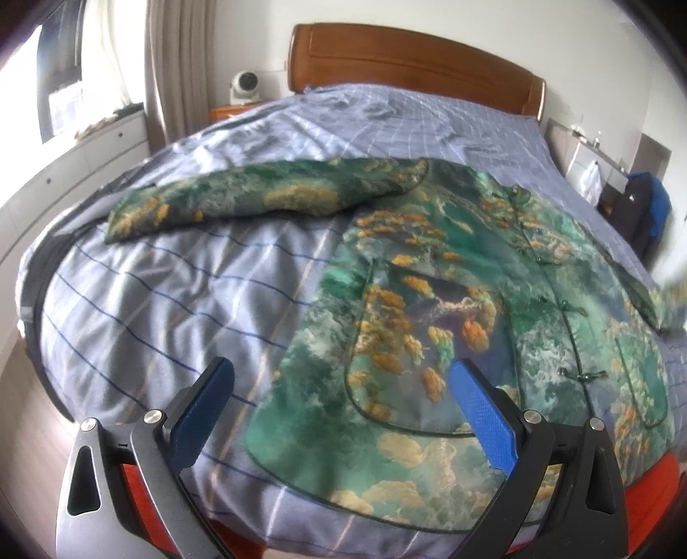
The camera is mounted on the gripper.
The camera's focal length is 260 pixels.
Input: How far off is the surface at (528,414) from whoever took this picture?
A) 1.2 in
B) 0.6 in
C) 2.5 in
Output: C) 2.5 in
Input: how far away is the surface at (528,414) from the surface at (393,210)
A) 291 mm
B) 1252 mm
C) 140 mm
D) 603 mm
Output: A) 291 mm
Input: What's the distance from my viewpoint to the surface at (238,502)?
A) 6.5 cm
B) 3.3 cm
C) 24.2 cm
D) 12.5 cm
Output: D) 12.5 cm
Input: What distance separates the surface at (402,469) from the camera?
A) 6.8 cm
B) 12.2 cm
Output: B) 12.2 cm
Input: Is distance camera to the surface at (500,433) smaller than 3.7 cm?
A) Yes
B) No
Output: B) No
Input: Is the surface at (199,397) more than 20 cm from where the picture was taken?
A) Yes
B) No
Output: B) No
